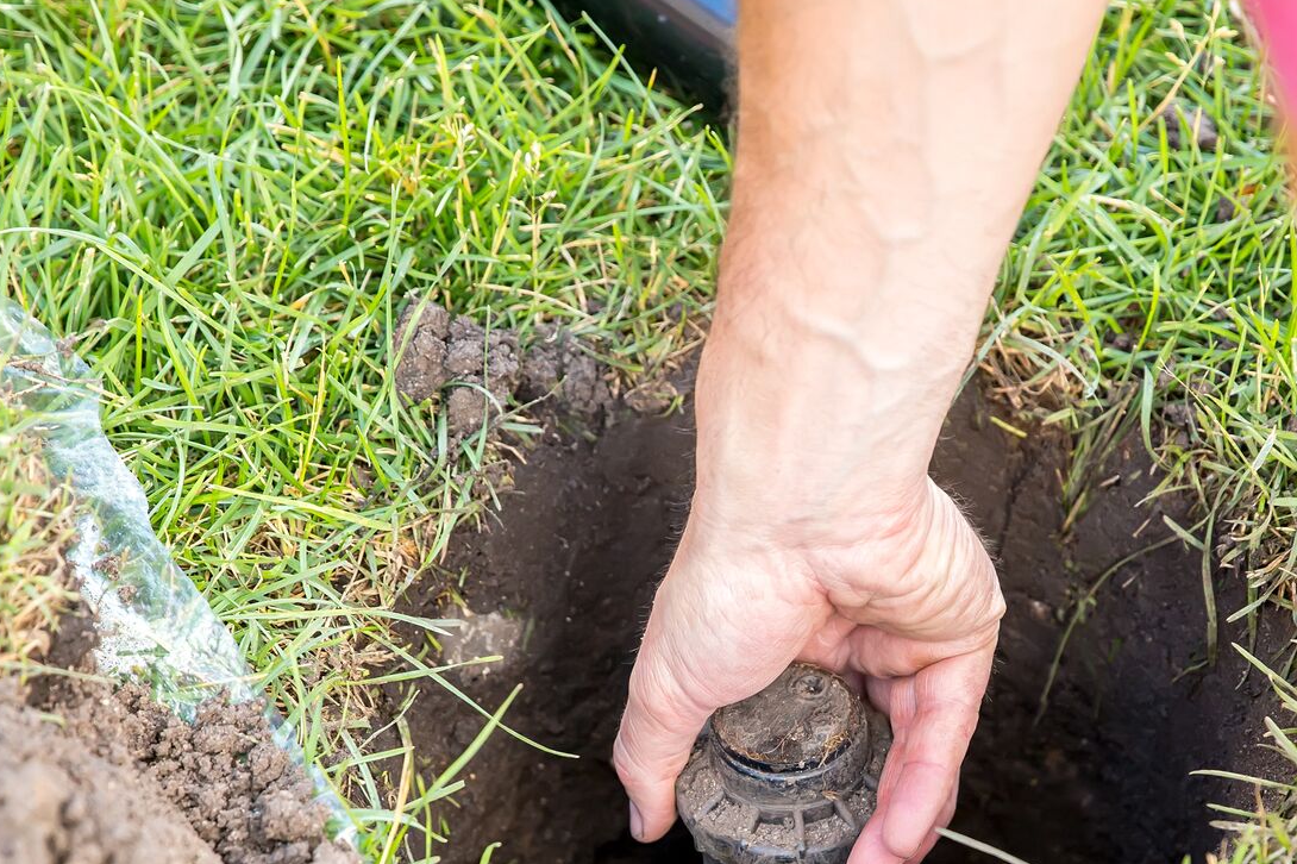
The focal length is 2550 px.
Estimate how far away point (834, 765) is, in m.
0.67
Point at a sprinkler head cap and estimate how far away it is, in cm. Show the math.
Position in the image: (785, 778)
Endpoints: (721, 863), (852, 692)
Size in pixels = √((852 - 721)² + (863 - 692)²) = 215 px
True size ≈ 5.6 cm
Distance = focal length · true size / size in pixels = 2550 · 5.6 / 215 = 66.4 cm
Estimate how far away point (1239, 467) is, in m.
0.69
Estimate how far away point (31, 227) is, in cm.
68.0
